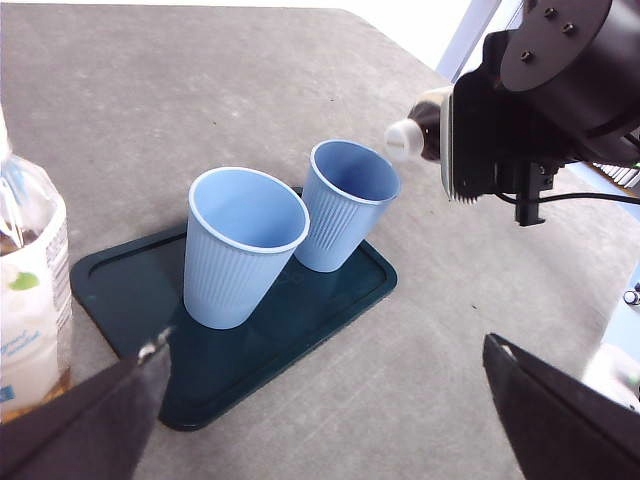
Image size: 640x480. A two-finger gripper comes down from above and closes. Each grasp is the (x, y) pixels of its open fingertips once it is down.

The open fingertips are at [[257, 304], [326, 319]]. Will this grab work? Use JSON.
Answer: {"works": false, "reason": "misses"}

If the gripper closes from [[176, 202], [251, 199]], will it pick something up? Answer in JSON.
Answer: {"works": false, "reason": "finger_hits_object"}

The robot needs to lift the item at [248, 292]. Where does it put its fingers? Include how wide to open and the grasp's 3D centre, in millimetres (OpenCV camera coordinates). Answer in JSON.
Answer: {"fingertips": [[173, 239], [299, 267]], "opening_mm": 90, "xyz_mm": [-62, 10, 320]}

